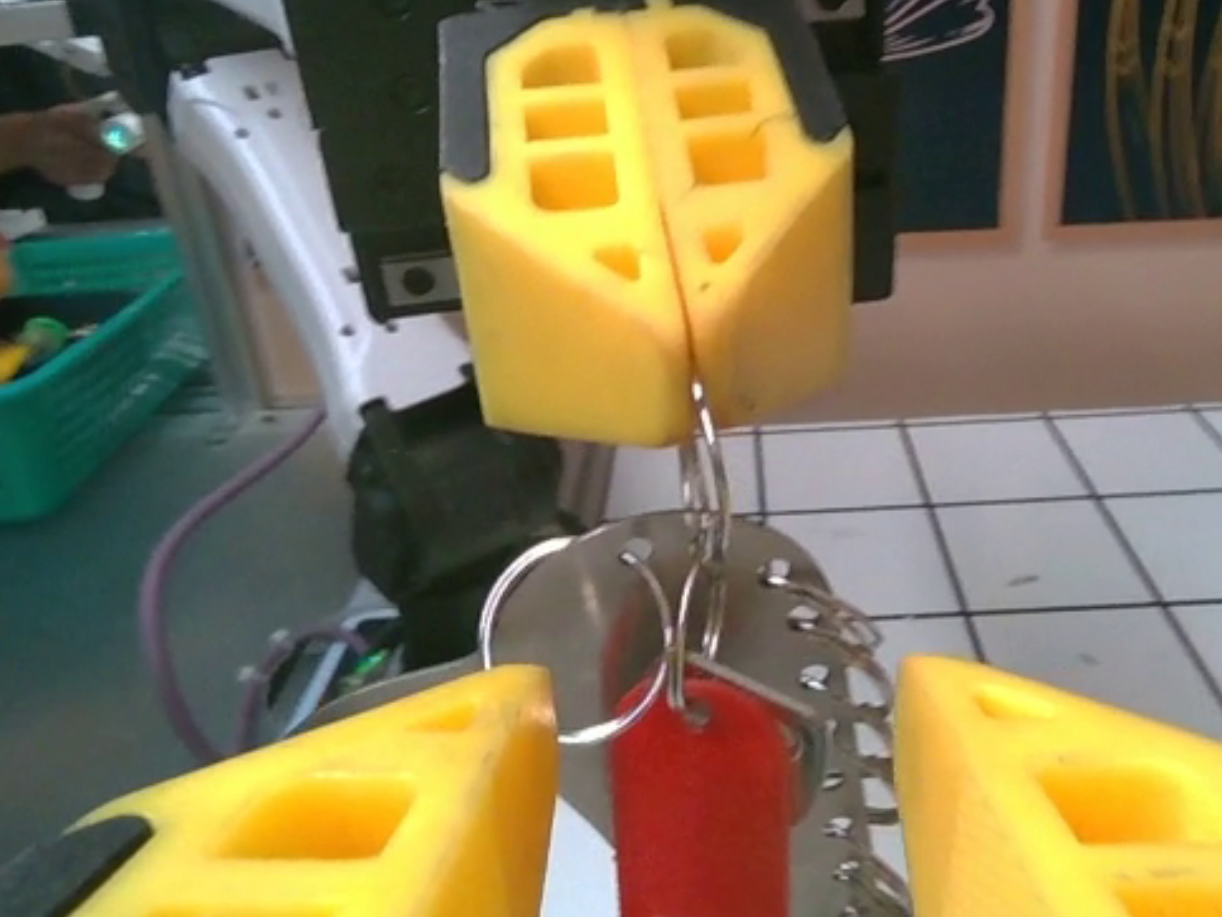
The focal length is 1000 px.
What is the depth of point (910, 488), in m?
0.62
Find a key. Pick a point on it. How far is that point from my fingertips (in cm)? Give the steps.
Where the fingertips would meet: pixel (723, 712), depth ~ 9.3 cm
Key: pixel (703, 802), depth ~ 11.4 cm
Ahead = object depth - fingertip depth = 11.4 - 9.3 = 2.1 cm
Right of the fingertips ~ -0.2 cm
Down from the fingertips ~ 1.8 cm
Total distance = sqrt(ahead**2 + right**2 + down**2) = sqrt(2.1**2 + (-0.2)**2 + 1.8**2) = 2.8 cm
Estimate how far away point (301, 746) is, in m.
0.07
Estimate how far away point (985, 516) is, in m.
0.59
